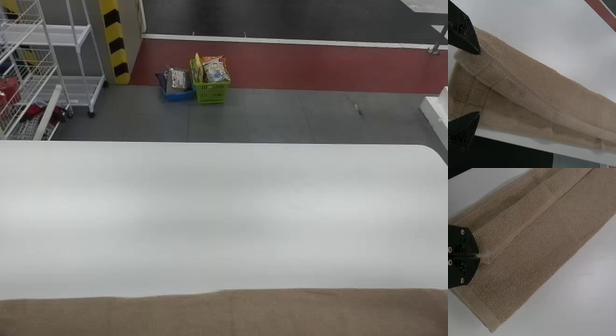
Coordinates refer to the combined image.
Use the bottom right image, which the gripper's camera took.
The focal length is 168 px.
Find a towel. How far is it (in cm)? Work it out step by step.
Position in the image: (546, 247)
Endpoints: (515, 177), (582, 245)
Size in the image = sqrt((582 - 515)^2 + (245 - 177)^2) = 95 px
Actual size: about 16.7 cm
Distance = focal length * actual size / size in the image = 168 * 16.7 / 95 = 29.5 cm
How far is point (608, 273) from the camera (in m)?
0.351
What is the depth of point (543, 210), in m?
0.276
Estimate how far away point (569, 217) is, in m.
0.303
